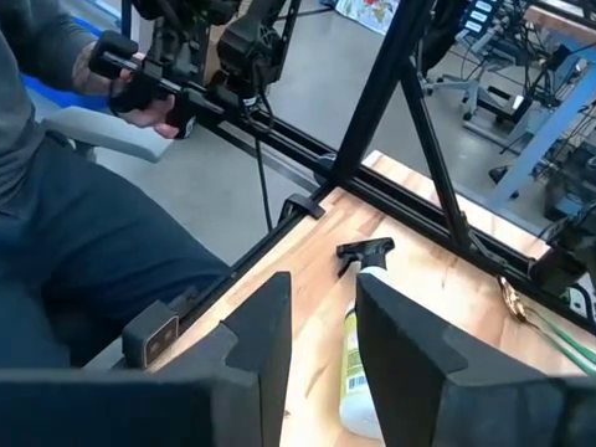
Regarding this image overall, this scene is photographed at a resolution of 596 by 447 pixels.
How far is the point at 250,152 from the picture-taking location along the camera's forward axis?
1961mm

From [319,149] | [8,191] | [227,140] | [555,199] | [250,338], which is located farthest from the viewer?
[555,199]

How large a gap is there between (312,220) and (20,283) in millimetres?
400

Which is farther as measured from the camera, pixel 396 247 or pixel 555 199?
pixel 555 199

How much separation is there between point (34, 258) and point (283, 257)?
0.345 meters

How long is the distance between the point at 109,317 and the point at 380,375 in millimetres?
613

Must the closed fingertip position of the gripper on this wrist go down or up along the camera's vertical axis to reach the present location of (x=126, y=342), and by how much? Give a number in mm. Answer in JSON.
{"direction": "down", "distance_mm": 86}

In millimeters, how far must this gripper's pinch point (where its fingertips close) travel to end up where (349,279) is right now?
436

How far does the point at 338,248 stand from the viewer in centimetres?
56.1

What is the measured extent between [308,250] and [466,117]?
2.934 metres

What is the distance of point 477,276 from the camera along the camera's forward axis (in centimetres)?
62.0

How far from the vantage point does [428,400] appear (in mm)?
64

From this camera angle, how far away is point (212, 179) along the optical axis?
5.680 feet

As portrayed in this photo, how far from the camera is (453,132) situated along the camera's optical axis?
113.08 inches

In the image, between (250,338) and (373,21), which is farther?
(373,21)

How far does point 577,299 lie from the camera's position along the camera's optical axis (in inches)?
24.08

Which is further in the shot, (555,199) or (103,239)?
(555,199)

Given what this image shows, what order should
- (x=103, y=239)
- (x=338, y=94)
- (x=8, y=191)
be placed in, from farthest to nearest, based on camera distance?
(x=338, y=94), (x=103, y=239), (x=8, y=191)

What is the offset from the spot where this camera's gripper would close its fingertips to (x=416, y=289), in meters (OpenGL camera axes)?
(0.155, -0.073, -0.451)

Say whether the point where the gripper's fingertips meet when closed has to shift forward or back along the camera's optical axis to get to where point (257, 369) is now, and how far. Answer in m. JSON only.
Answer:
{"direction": "back", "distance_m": 0.051}

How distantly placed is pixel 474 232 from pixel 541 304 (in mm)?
144

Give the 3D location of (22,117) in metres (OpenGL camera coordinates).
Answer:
(-0.369, 0.142, -0.530)

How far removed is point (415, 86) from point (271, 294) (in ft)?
1.802

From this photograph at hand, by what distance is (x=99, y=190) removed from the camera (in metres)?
0.623

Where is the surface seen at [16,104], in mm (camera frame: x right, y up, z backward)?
(-365, 154, -511)

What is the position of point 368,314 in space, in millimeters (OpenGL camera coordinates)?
(16, -21, -92)

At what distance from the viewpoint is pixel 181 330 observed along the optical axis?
41.6cm
